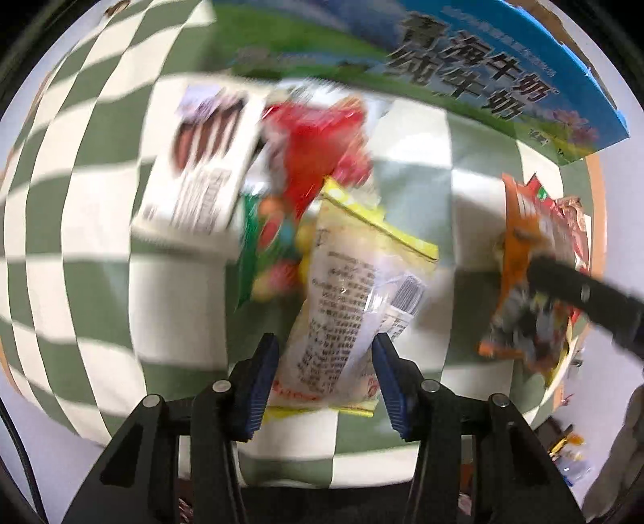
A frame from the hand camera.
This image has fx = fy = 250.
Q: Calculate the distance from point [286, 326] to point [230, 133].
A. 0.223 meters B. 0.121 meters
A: B
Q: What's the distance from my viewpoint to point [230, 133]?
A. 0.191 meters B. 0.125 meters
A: B
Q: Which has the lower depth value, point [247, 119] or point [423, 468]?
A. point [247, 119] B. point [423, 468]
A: B
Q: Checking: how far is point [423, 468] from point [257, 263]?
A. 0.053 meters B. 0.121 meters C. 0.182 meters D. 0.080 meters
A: B
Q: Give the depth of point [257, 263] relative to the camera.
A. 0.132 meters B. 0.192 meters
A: A
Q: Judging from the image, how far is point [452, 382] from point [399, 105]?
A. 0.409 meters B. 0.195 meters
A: B
